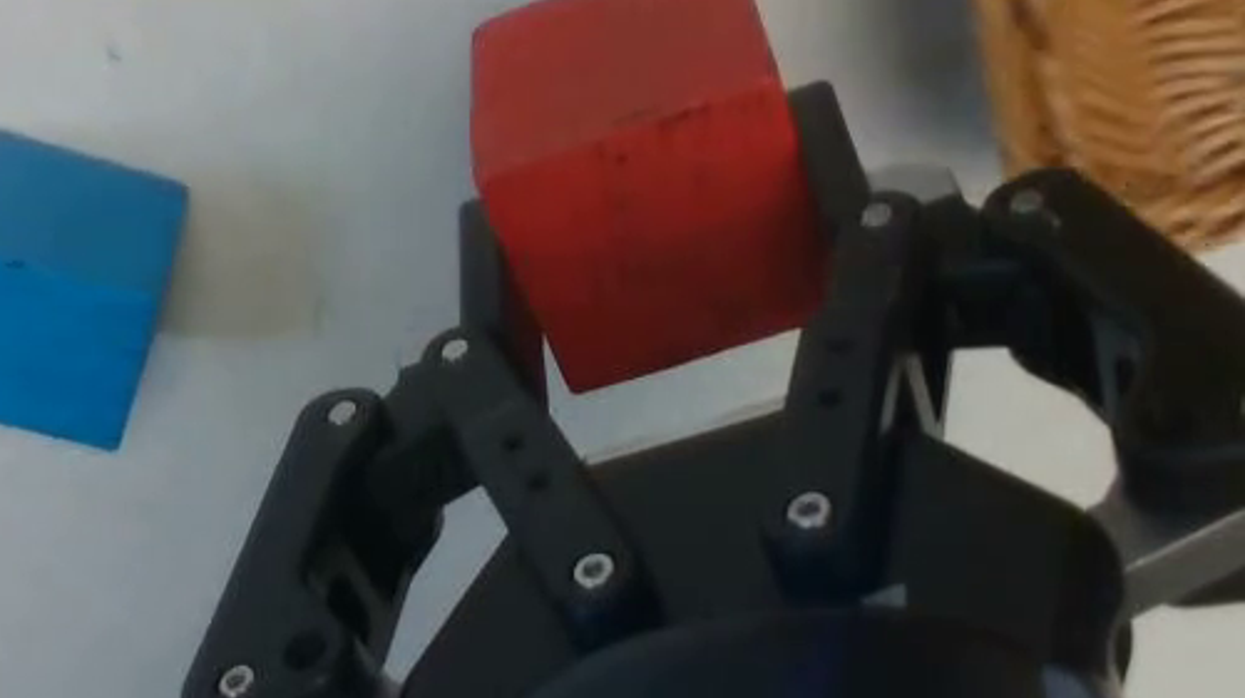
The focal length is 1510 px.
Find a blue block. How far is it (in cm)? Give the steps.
Pixel: (48, 242)
Edge pixels: (5, 424), (75, 155)
Size in the image = sqrt((75 - 5)**2 + (424 - 155)**2) = 278 px
Physical size ~ 6.6 cm
Distance from the camera = focal length * physical size / size in the image = 1510 * 6.6 / 278 = 35.8 cm
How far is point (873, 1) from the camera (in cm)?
33.3
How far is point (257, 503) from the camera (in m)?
0.44
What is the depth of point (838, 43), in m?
0.34
